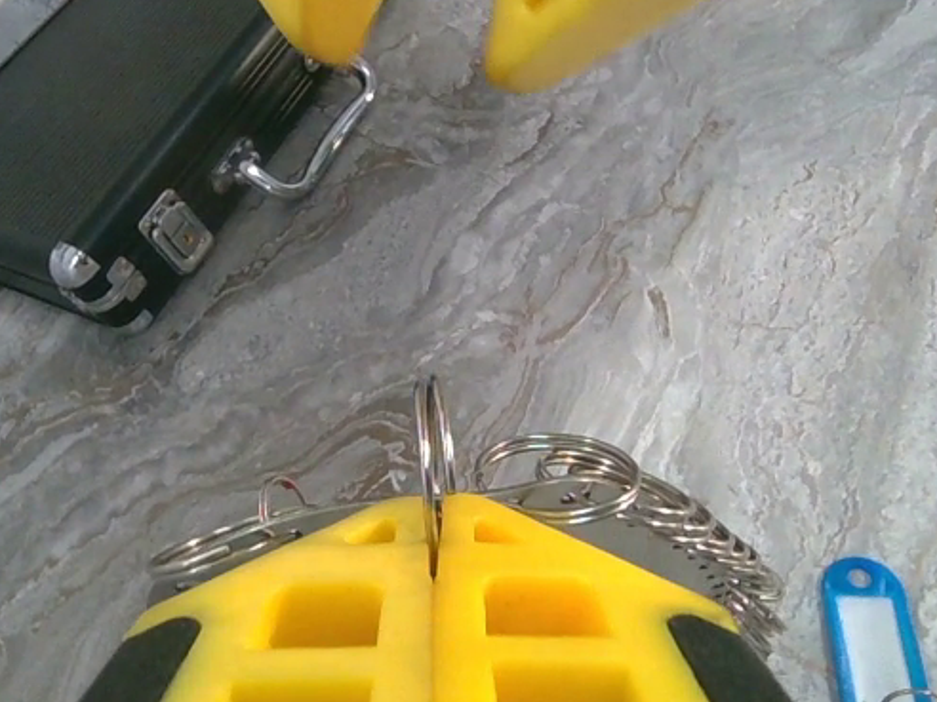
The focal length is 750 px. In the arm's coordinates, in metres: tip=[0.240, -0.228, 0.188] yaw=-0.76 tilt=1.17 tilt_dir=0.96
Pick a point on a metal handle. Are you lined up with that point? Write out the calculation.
Metal handle: pixel (242, 164)
Where the gripper would land if lowered straight down: below the picture
Error right in the picture ≈ -0.150 m
Error up in the picture ≈ 0.258 m
Picture right, in the arm's axes = (cos(yaw), sin(yaw)) = (cos(-0.76), sin(-0.76)) = (0.725, -0.689)
Picture up, in the arm's axes = (-sin(yaw), cos(yaw)) = (0.689, 0.725)
Move = error right × picture right + error up × picture up = -0.150 × (0.725, -0.689) + 0.258 × (0.689, 0.725) = (0.069, 0.290) m
Target = tip + move = (0.240, -0.228) + (0.069, 0.290) = (0.309, 0.062) m
Distance to move = √(0.069² + 0.290²) = 0.298 m
Lined up (within 0.02 m)? 0.298 ≥ 0.02, so no
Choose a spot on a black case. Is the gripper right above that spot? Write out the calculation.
Black case: pixel (69, 185)
Where the gripper would land if lowered straight down: below the picture
Error right in the picture ≈ -0.221 m
Error up in the picture ≈ 0.231 m
Picture right, in the arm's axes = (cos(yaw), sin(yaw)) = (cos(-0.76), sin(-0.76)) = (0.725, -0.689)
Picture up, in the arm's axes = (-sin(yaw), cos(yaw)) = (0.689, 0.725)
Move = error right × picture right + error up × picture up = -0.221 × (0.725, -0.689) + 0.231 × (0.689, 0.725) = (-0.001, 0.320) m
Target = tip + move = (0.240, -0.228) + (-0.001, 0.320) = (0.239, 0.092) m
Distance to move = √((-0.001)² + 0.320²) = 0.320 m
Lined up (within 0.02 m)? 0.320 ≥ 0.02, so no
